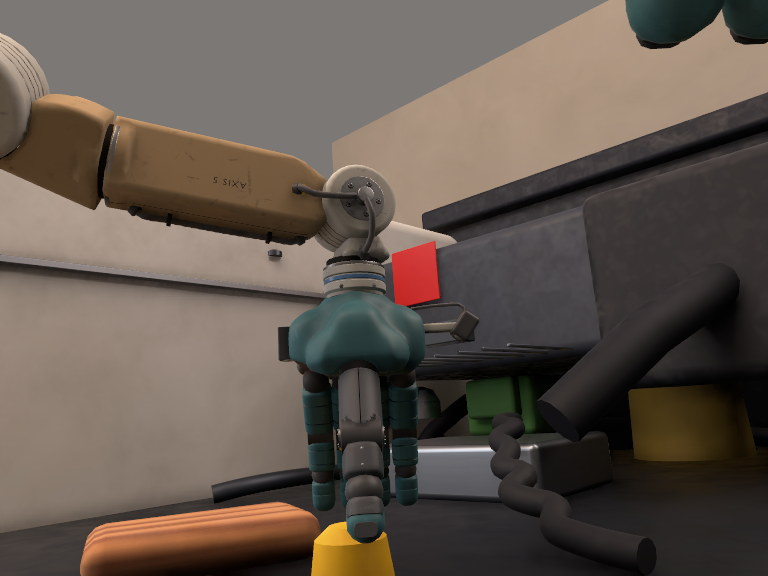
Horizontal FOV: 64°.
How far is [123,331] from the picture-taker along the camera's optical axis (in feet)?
4.078

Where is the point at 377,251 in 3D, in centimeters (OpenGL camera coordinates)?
(-0.6, 3.4, -57.5)

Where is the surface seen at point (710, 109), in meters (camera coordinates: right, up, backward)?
(1.056, 0.578, -1.987)

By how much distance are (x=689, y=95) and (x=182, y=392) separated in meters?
1.830

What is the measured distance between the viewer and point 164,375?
1289 mm

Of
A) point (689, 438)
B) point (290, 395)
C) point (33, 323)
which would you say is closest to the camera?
point (33, 323)

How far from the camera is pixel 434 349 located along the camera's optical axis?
142.9 centimetres

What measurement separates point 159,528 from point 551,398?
536 mm

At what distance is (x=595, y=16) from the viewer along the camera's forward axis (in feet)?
7.535

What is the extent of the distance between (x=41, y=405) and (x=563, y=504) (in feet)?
3.061

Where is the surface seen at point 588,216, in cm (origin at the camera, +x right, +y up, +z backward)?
(39.5, 13.8, -118.7)

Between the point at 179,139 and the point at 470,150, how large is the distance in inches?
87.53

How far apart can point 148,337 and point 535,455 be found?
32.19 inches

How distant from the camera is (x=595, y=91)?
7.438 ft

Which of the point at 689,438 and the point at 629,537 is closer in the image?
the point at 629,537

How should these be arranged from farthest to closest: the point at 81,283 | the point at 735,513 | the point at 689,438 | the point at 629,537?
the point at 689,438 → the point at 81,283 → the point at 735,513 → the point at 629,537

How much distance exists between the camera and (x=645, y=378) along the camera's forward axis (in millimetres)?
1085

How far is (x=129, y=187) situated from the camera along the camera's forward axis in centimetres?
50.8

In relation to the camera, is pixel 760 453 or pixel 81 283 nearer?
pixel 81 283

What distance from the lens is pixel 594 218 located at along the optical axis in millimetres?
1175

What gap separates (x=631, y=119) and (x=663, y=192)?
47.71 inches

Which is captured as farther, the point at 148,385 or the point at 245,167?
the point at 148,385

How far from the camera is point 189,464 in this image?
1.292 metres
